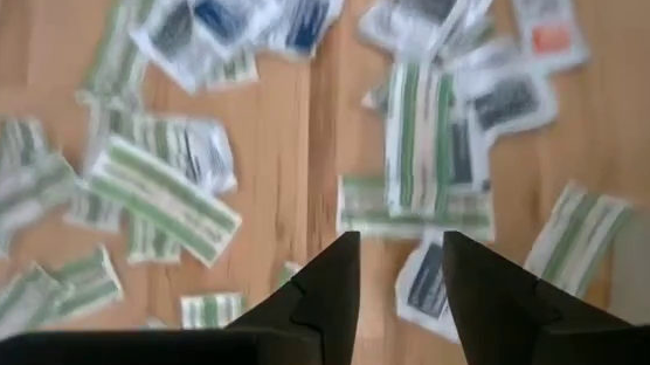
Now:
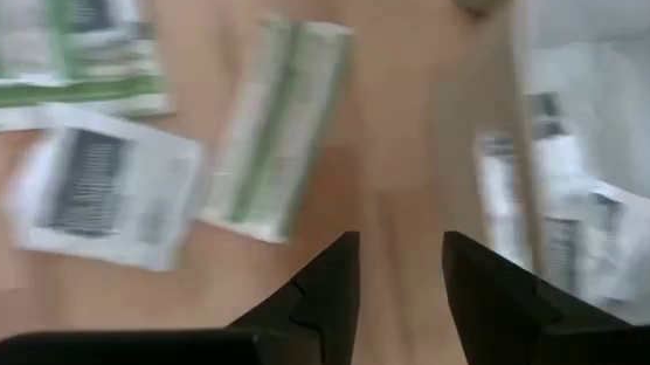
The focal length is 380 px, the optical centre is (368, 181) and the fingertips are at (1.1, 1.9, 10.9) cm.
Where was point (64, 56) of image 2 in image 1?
[441, 198]
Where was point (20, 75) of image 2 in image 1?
[417, 207]
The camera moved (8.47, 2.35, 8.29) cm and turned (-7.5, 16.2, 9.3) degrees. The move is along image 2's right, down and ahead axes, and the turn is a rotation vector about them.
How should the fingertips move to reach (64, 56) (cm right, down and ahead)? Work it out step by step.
Match in image 1: (441, 198)
Lens distortion: small
With the camera's turn undone = (441, 198) rotated by (7.5, -16.2, -9.3) degrees = (331, 145)
Shift in x = 331 - 64 = 267 px
Pixels from centre = 331 - 368 = -37 px
Depth = (focal length · move right - pixels from centre · move ahead) / shift = (380 · 8.47 - (-37) · 8.29) / 267 = (3218.6 - (-306.73)) / 267 = 3525.33 / 267 = 13.2 cm
Right of the camera ≈ -10.7 cm
Down from the camera ≈ -4.4 cm
From the fingertips = (right, down, depth) - fingertips = (-10.7, -4.4, 13.2) - (1.1, 1.9, 10.9) = (-11.8, -6.3, 2.3) cm
If I closed now, would that point be between the fingertips? no
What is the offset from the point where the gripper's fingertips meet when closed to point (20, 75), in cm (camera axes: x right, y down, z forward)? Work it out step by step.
Match in image 1: (417, 207)
Lens distortion: small
With the camera's turn undone = (417, 207) rotated by (7.5, -16.2, -9.3) degrees = (309, 158)
Shift in x = 309 - 20 = 289 px
Pixels from centre = 309 - 368 = -59 px
Depth = (focal length · move right - pixels from centre · move ahead) / shift = (380 · 8.47 - (-59) · 8.29) / 289 = (3218.6 - (-489.11)) / 289 = 3707.71 / 289 = 12.8 cm
Right of the camera ≈ -11.9 cm
Down from the camera ≈ -3.6 cm
From the fingertips = (right, down, depth) - fingertips = (-11.9, -3.6, 12.8) - (1.1, 1.9, 10.9) = (-13.0, -5.5, 1.9) cm
If I closed now, would that point be between the fingertips? no
